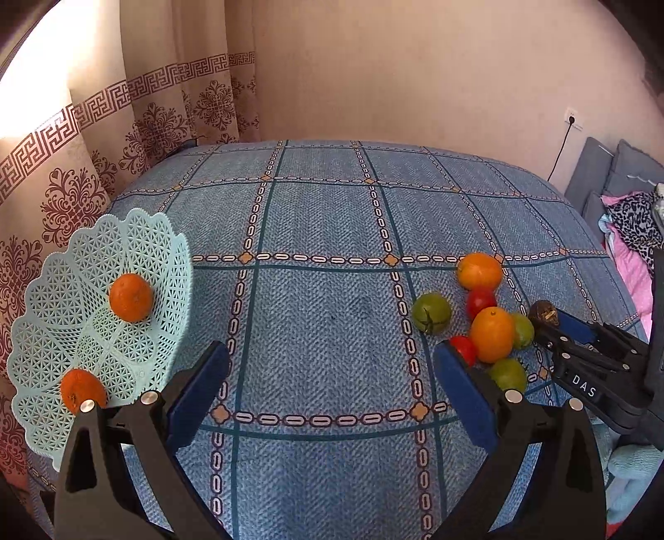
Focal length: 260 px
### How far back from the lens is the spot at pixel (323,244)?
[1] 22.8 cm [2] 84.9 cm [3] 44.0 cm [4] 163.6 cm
[1]

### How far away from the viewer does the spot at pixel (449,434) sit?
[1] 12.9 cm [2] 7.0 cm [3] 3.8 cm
[1]

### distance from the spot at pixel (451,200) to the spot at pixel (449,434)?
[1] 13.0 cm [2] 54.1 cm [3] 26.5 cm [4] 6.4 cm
[3]

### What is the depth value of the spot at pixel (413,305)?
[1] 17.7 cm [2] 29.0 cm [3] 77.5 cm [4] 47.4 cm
[1]

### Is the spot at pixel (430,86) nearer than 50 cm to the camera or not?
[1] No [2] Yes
[1]

